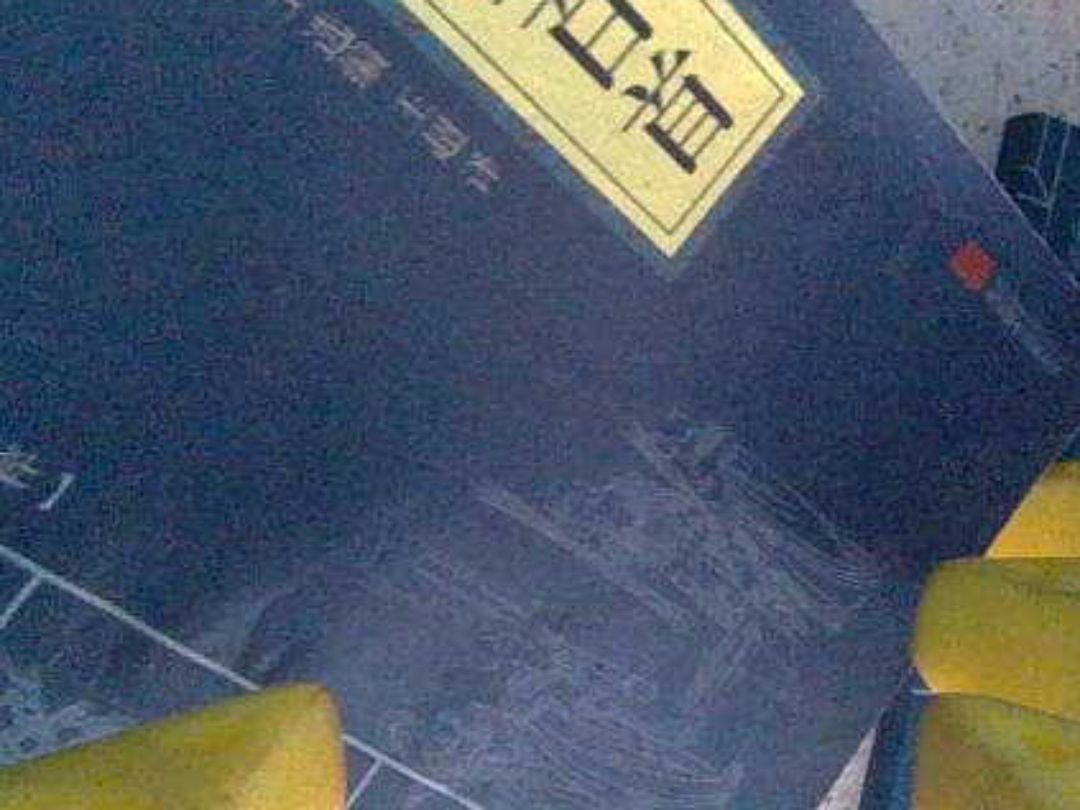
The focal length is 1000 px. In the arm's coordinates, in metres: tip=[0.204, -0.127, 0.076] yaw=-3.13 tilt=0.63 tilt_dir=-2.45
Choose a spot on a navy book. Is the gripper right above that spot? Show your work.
Navy book: at (389, 254)
Where the gripper would land: (452, 601)
Gap right in the picture ≈ -0.008 m
Gap up in the picture ≈ 0.047 m
Picture right, in the arm's axes = (cos(yaw), sin(yaw)) = (cos(-3.13), sin(-3.13)) = (-1.000, -0.012)
Picture up, in the arm's axes = (-sin(yaw), cos(yaw)) = (0.012, -1.000)
Move = gap right × picture right + gap up × picture up = -0.008 × (-1.000, -0.012) + 0.047 × (0.012, -1.000) = (0.009, -0.047) m
New position = tip + move = (0.204, -0.127) + (0.009, -0.047) = (0.213, -0.174) m
Distance to move = √(0.009² + (-0.047)²) = 0.048 m
Lined up (within 0.02 m)? 0.048 ≥ 0.02, so no
